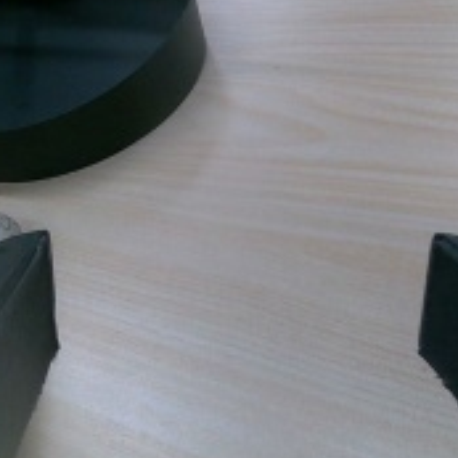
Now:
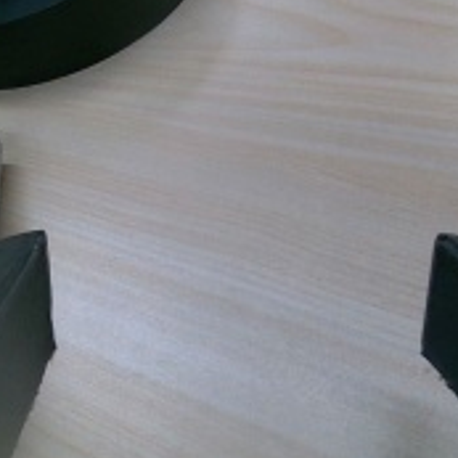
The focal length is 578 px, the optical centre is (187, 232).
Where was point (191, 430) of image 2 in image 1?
out of view
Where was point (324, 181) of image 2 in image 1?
[306, 259]
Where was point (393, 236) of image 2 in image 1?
[367, 306]
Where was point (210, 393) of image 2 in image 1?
[209, 449]
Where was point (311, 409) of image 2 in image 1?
out of view
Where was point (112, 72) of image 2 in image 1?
[119, 166]
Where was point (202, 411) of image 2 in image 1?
out of view
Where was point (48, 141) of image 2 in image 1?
[63, 227]
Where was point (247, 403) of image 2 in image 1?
out of view
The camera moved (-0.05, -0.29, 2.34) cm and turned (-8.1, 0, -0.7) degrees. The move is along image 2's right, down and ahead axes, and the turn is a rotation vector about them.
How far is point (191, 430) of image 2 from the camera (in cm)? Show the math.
In image 1: out of view, so can't triangulate
Depth ≈ 14.2 cm
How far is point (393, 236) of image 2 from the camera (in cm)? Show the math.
In image 1: (367, 306)
Lens distortion: small
With the camera's turn undone = (367, 306) rotated by (8.1, 0, 0.7) degrees = (365, 226)
Parallax in x = 365 − 393 = -28 px
Pixels from centre = 365 − 187 = 178 px
Depth = (focal length × move right − pixels from centre × move ahead) ÷ parallax = (578 × (-0.05) − 178 × 2.34) ÷ (-28) = (-28.9 − 416.52) ÷ (-28) = -445.42 ÷ (-28) = 15.9 cm
